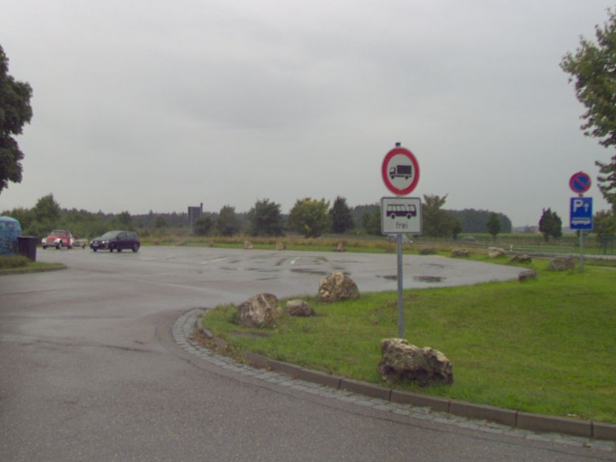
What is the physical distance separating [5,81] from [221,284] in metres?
8.95

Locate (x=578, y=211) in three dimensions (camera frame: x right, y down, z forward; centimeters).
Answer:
(742, -57, 2113)

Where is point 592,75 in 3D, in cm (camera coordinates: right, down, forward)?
(464, -254, 1252)

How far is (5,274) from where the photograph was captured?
1864 centimetres

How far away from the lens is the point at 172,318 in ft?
34.7

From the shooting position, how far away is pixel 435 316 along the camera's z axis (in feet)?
37.6

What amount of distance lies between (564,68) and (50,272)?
14878mm

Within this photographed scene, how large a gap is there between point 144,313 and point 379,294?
530cm

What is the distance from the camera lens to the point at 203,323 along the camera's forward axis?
9895 mm

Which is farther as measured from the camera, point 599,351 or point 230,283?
point 230,283

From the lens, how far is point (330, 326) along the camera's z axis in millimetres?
10297

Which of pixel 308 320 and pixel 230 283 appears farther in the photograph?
pixel 230 283

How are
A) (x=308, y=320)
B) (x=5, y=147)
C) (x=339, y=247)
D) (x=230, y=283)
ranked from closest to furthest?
(x=308, y=320)
(x=230, y=283)
(x=5, y=147)
(x=339, y=247)

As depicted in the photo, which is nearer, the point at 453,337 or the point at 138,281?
the point at 453,337

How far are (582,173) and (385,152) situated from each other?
1438 cm

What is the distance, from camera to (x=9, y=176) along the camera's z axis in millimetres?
18555

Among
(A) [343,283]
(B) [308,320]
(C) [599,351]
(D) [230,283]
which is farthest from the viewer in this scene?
(D) [230,283]

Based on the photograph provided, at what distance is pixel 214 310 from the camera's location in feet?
37.7

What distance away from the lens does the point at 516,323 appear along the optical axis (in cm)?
1118

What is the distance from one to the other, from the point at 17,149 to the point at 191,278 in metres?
7.29

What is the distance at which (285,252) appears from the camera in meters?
58.3

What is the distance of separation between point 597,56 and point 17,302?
11.0 m

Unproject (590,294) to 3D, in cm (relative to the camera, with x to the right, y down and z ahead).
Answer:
(530, 118, 1458)
